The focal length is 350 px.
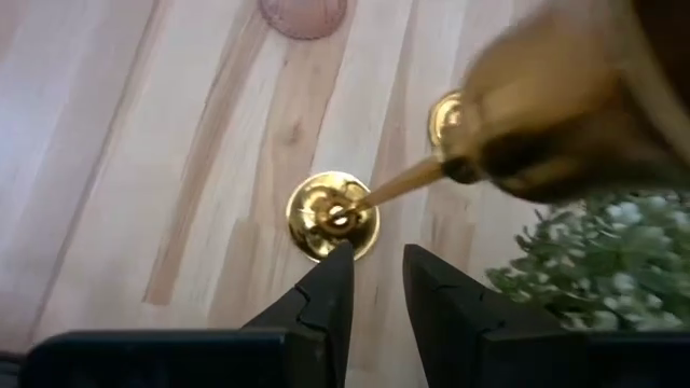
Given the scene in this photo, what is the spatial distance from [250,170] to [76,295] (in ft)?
0.421

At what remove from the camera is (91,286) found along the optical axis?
21.0 centimetres

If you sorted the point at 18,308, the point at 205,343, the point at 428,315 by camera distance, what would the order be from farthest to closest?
the point at 18,308 > the point at 428,315 > the point at 205,343

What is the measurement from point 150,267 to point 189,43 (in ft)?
0.497

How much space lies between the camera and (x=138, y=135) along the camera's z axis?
0.738 feet

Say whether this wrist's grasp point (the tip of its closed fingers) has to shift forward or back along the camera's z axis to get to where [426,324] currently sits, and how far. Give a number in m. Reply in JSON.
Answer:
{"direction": "back", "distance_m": 0.025}

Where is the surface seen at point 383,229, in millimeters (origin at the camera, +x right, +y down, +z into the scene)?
(25, 23, 249)

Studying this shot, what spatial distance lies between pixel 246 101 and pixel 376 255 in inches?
5.53

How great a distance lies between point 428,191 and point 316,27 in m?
0.146

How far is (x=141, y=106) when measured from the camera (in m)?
0.227

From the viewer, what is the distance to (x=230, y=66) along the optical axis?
241mm

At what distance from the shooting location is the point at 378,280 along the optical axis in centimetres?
24.5

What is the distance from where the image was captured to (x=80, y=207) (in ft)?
0.702

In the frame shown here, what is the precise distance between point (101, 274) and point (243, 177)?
0.103m

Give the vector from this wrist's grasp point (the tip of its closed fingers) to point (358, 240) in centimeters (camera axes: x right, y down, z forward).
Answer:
(-0.3, 1.1, 13.0)

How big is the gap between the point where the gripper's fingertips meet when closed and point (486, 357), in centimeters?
5.5

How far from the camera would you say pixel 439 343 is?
0.076 meters

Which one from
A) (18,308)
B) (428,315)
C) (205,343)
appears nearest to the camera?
(205,343)

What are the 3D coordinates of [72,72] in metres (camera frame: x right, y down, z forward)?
(-0.176, -0.079, 0.221)

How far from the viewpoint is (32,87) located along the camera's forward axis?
216 mm

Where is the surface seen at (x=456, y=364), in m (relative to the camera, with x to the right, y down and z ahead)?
(0.021, 0.033, 0.068)

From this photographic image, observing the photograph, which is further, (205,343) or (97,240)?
(97,240)

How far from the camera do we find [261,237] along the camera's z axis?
233mm

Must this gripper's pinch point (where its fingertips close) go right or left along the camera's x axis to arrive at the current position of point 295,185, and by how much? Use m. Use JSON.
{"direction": "left", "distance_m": 0.046}

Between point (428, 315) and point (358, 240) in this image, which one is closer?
point (428, 315)

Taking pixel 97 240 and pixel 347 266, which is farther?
pixel 97 240
